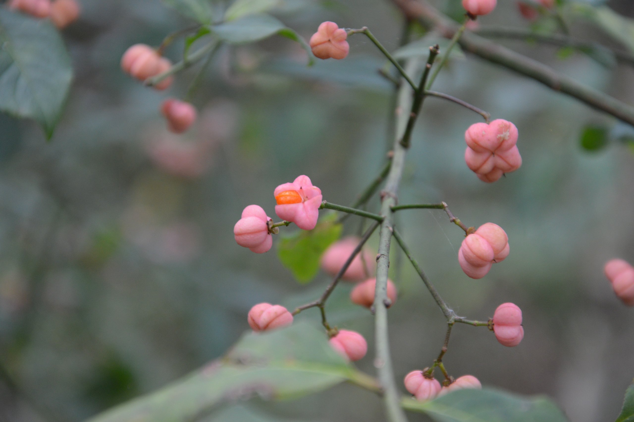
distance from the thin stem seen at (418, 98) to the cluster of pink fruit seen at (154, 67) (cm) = 7.7
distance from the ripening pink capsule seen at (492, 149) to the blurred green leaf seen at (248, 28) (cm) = 6.5
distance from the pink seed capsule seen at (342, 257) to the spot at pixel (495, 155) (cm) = 6.7
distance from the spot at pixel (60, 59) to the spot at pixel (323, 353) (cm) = 10.0
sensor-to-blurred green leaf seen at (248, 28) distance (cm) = 17.7
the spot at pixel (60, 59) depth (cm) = 17.8
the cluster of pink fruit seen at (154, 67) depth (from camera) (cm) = 20.0
